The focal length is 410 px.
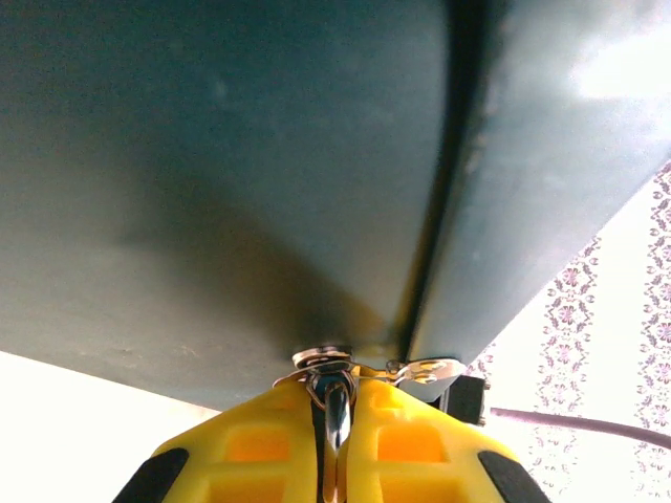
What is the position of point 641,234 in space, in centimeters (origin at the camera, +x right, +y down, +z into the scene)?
(48.3, -3.2, 63.1)

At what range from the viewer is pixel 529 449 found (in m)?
0.605

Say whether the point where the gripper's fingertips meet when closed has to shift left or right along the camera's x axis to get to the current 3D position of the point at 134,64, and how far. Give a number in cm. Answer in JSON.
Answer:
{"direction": "left", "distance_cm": 2.0}

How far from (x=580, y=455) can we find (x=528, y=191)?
702 mm

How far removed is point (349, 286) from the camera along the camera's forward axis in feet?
0.241

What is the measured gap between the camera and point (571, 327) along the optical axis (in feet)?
2.049

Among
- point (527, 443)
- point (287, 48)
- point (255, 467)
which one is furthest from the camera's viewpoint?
point (527, 443)

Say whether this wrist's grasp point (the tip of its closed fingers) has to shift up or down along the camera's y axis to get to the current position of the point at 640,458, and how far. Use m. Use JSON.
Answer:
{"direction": "down", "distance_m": 0.254}

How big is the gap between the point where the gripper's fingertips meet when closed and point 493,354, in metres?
0.613

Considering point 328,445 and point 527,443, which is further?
point 527,443

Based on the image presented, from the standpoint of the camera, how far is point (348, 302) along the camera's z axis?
0.078 metres

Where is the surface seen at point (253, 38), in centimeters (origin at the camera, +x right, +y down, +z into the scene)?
(-0.7, -2.0, 3.8)

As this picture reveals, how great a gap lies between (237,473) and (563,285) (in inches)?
27.28

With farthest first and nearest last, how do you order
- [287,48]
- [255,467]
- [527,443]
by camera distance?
[527,443], [255,467], [287,48]

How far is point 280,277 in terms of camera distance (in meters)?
0.073

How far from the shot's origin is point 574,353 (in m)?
0.618

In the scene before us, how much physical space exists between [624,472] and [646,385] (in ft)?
0.416

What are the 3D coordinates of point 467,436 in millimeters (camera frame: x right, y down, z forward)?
(23, 30, 68)

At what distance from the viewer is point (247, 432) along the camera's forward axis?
0.071 m

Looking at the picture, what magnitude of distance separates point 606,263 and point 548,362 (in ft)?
0.583

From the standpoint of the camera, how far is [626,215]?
639mm

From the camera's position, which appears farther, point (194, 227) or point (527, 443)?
point (527, 443)

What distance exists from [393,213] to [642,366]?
723 millimetres

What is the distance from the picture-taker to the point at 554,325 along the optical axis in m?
0.630

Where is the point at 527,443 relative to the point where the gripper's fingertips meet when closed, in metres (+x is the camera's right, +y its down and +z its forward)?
(0.295, 0.247, 0.513)
